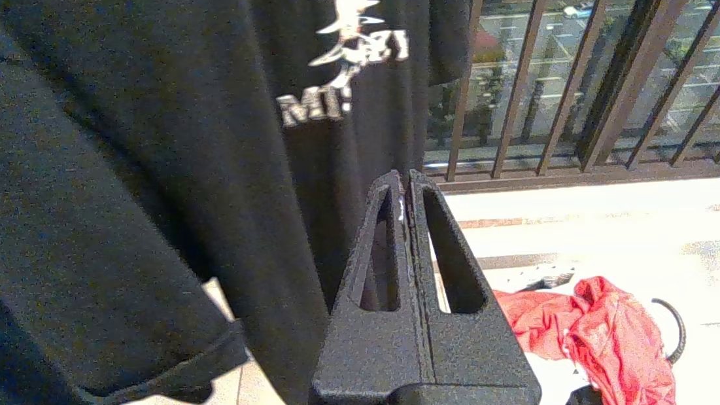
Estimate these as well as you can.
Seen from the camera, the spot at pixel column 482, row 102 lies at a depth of 102.2 centimeters.
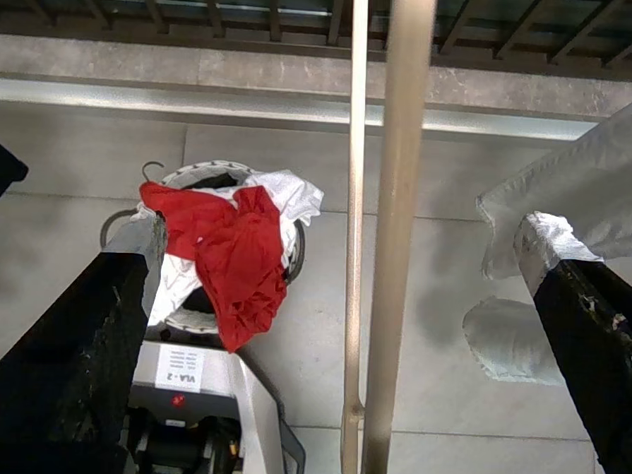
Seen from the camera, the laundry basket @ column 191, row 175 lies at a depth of 97.2 centimeters.
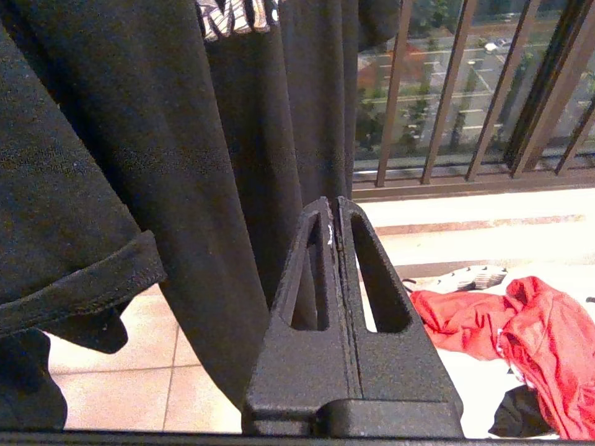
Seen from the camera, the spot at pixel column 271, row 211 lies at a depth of 36.2 centimeters.
